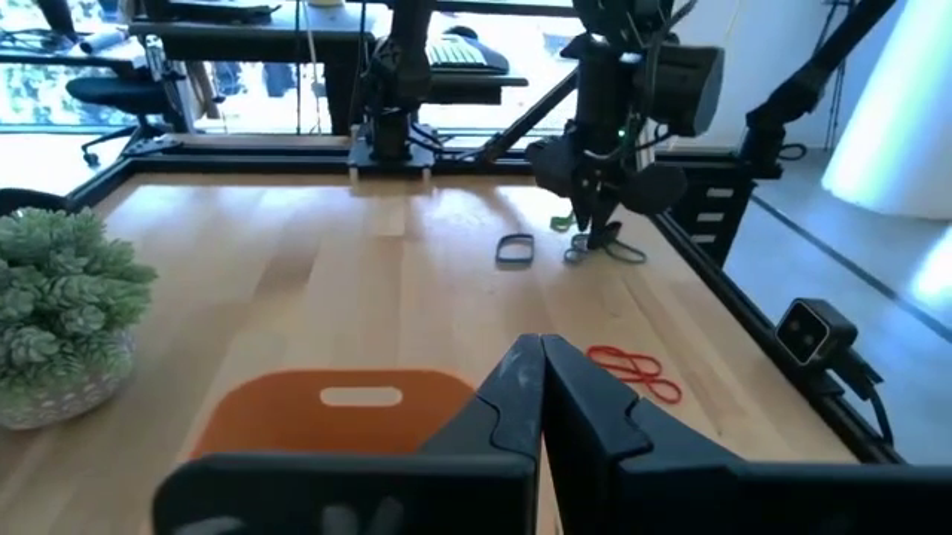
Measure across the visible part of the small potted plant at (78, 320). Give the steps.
Real span ≈ 13.1 cm
Endpoints: (78, 214), (78, 413)
Span in the image = 413 - 214 = 199 px
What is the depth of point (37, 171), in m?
2.74
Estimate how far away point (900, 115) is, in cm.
258.8
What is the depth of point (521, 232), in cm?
59.7
